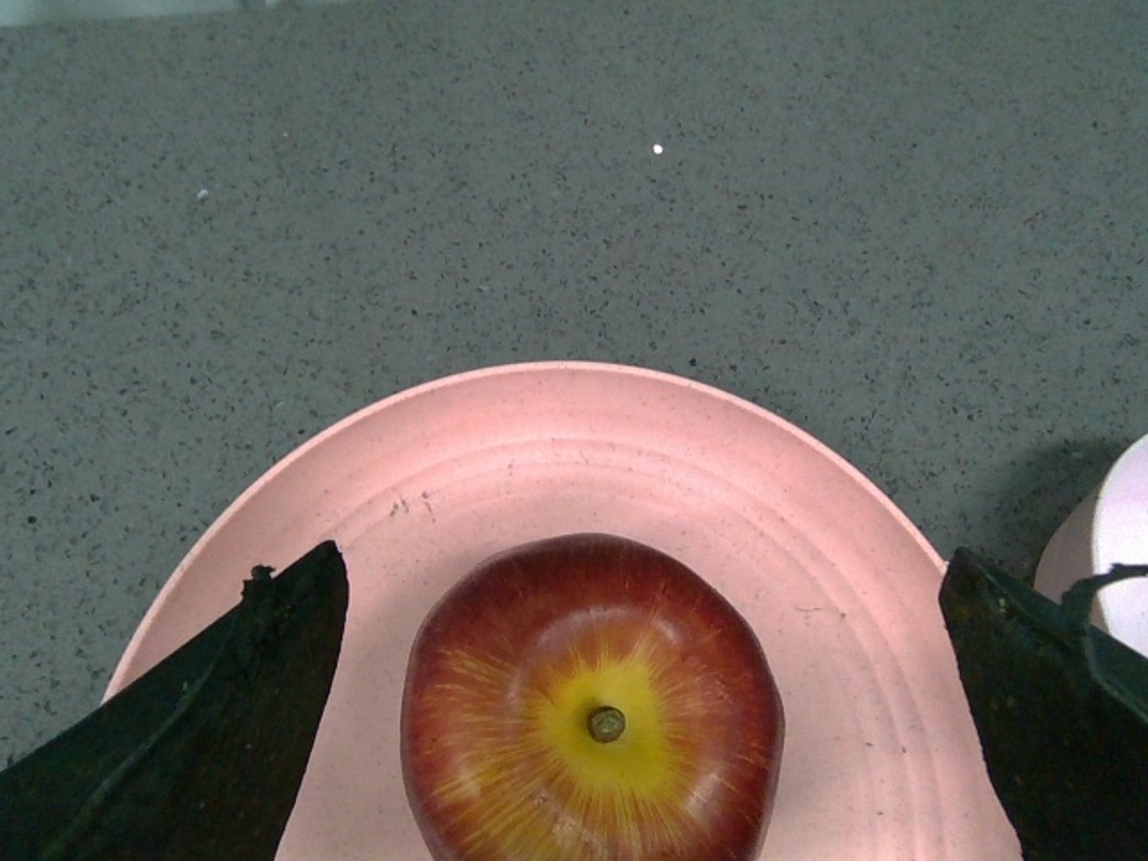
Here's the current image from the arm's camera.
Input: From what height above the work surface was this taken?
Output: 8.2 inches
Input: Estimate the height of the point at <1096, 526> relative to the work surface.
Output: 1.8 inches
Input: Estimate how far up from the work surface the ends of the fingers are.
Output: 4.3 inches
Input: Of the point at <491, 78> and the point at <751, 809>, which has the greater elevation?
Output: The point at <751, 809>
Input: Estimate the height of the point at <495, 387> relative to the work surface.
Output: 1.1 inches
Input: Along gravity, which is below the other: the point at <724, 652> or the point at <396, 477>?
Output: The point at <396, 477>
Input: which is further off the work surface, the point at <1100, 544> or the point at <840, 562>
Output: The point at <1100, 544>
